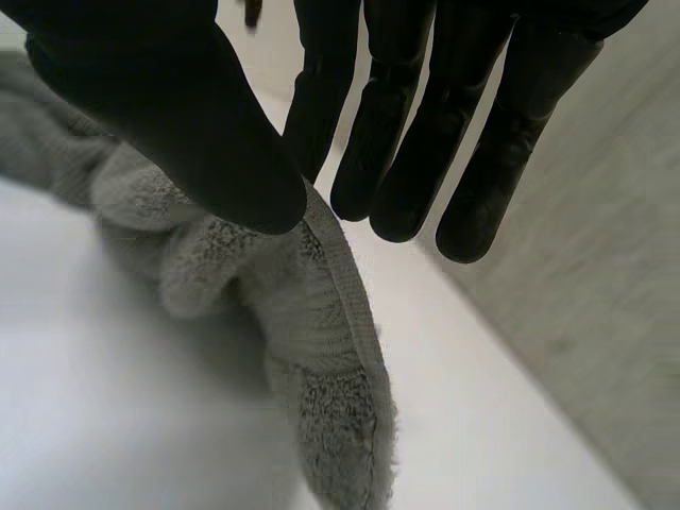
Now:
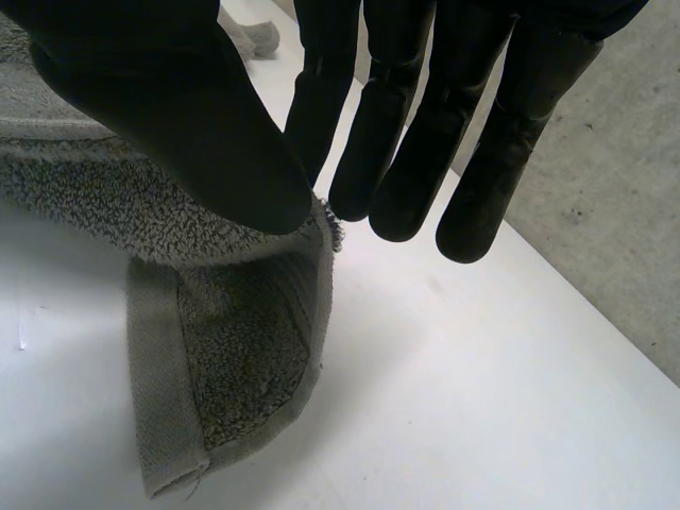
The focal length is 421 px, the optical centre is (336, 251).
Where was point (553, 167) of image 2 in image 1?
[542, 297]
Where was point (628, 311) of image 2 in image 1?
[609, 440]
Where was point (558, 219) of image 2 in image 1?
[546, 344]
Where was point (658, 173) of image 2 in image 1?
[633, 316]
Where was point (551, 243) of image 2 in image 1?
[540, 366]
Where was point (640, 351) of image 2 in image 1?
[620, 481]
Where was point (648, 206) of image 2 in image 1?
[626, 345]
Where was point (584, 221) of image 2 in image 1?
[570, 350]
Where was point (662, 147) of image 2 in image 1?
[636, 294]
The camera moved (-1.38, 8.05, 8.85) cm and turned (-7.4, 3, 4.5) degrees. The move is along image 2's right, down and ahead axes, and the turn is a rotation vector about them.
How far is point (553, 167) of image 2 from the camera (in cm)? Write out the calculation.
Same point in image 1: (542, 297)
Lens distortion: small
With the camera's turn undone = (542, 297) rotated by (7.4, -3, -4.5) degrees = (515, 227)
Shift in y = 227 - 167 = 60 px
Pixels from centre = 227 - 251 = -24 px
Depth = (focal length × move down - pixels from centre × move ahead) / shift = (421 × 8.05 - (-24) × 8.85) / 60 = (3389.05 - (-212.4)) / 60 = 3601.45 / 60 = 60.0 cm
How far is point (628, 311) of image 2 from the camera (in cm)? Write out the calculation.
Same point in image 1: (609, 440)
Lens distortion: small
With the camera's turn undone = (609, 440) rotated by (7.4, -3, -4.5) degrees = (579, 354)
Shift in x = 579 - 628 = -49 px
Pixels from centre = 579 - 336 = 243 px
Depth = (focal length × move right - pixels from centre × move ahead) / shift = (421 × (-1.38) - 243 × 8.85) / (-49) = (-580.98 - 2150.55) / (-49) = -2731.53 / (-49) = 55.7 cm
